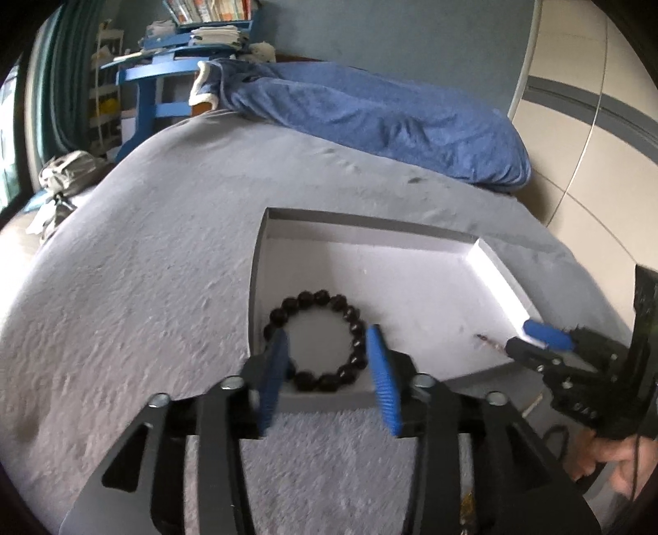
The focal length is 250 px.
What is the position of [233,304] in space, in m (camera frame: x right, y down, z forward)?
(-0.077, 0.026, 0.193)

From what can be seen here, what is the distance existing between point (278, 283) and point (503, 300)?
27.3 centimetres

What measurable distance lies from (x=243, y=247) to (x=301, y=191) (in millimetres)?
171

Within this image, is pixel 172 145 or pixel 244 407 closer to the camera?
pixel 244 407

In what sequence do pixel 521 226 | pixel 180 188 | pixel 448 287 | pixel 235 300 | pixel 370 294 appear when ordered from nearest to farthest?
pixel 235 300, pixel 370 294, pixel 448 287, pixel 180 188, pixel 521 226

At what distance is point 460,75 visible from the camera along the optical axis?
1190 mm

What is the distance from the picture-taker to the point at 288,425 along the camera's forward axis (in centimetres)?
13.3

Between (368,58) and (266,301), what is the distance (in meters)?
1.711

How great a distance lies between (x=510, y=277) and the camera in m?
0.262

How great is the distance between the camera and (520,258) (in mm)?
412

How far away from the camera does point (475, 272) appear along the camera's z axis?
0.309m

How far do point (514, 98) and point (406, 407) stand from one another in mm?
2309

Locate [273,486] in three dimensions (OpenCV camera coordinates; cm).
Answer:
(-3.1, 11.9, 10.1)

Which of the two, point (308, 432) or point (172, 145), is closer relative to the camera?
point (308, 432)

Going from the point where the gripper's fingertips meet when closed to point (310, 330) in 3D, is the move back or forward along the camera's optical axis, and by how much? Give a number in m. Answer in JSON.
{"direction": "forward", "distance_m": 0.060}

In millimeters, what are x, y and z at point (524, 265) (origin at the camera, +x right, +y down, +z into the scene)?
(382, -13, 389)

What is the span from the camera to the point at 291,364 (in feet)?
0.519

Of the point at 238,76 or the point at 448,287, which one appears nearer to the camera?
the point at 448,287

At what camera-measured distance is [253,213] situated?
301 mm

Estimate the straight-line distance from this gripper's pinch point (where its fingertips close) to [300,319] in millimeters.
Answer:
68

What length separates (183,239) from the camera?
23.4 centimetres

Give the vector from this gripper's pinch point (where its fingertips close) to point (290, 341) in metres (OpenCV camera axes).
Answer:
(-0.028, 0.015, 0.048)

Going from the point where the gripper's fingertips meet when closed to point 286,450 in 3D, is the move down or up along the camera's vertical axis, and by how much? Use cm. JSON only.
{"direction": "down", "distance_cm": 6.9}

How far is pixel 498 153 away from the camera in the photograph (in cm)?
74.0

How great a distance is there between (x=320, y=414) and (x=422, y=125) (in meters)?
1.013

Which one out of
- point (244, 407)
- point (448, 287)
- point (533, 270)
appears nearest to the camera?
point (244, 407)

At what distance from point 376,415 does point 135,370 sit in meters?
0.168
